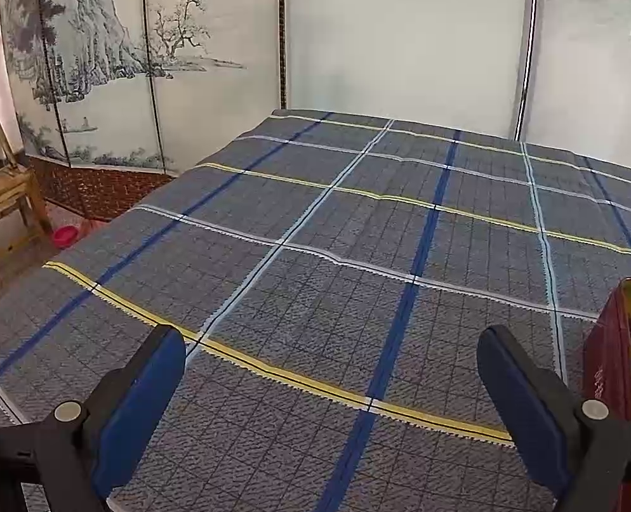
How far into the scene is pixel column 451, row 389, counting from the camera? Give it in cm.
18.9 cm from the camera.
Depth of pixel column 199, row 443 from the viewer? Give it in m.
0.166 m from the camera.
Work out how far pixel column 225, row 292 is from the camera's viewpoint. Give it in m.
Looks like 0.256 m.
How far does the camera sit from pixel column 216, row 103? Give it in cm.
Depth: 91.8 cm.
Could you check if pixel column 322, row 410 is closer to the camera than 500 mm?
yes
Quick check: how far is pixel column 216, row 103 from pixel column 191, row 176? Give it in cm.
Around 59.6 cm, point to point.
